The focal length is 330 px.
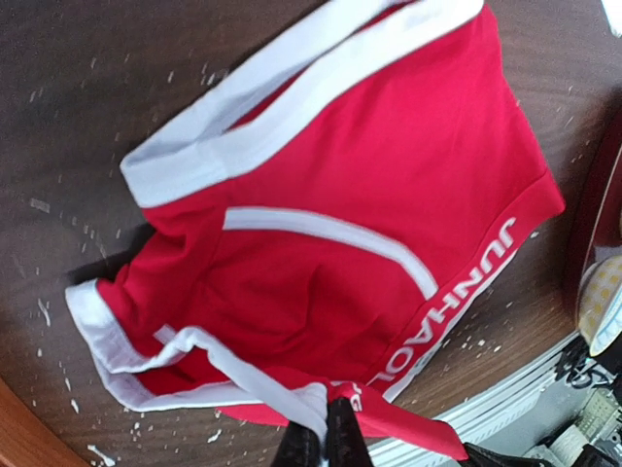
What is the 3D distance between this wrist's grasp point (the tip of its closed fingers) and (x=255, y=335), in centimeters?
8.4

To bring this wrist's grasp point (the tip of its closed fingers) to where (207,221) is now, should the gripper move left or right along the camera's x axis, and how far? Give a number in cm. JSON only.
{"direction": "left", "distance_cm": 5.1}

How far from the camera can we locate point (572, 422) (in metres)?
0.541

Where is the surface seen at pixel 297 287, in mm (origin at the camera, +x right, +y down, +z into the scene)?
(-12, 23, 169)

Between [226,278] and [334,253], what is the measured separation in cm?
5.7

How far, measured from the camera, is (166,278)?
13.9cm

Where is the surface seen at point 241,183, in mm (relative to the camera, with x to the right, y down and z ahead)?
(-35, -27, 142)

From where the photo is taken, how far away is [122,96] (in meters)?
0.113

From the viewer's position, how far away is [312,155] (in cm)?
14.7

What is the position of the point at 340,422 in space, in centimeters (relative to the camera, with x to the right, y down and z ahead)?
(0.5, 4.6, 7.6)

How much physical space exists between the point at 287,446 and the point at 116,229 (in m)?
0.124

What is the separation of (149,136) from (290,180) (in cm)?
6.8

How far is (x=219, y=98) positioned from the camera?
0.125 meters

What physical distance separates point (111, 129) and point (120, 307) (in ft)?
0.274

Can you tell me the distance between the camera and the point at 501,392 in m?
0.316

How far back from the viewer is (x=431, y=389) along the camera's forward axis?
0.851 feet

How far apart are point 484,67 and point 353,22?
3.16 inches

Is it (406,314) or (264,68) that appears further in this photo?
(406,314)

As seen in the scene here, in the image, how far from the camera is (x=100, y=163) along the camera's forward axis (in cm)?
12.1

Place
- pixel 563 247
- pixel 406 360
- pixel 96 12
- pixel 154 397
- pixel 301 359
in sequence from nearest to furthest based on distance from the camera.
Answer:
pixel 96 12 < pixel 154 397 < pixel 301 359 < pixel 406 360 < pixel 563 247

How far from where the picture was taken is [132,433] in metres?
0.186

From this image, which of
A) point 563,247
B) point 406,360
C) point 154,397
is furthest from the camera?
point 563,247

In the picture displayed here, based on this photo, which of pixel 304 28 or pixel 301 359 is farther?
pixel 301 359

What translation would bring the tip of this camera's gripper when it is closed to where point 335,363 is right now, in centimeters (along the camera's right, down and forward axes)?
(0.9, 2.4, 10.5)

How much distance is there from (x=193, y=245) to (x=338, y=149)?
0.080 meters

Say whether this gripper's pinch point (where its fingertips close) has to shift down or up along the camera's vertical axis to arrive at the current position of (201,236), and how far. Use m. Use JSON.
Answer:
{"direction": "up", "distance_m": 0.055}
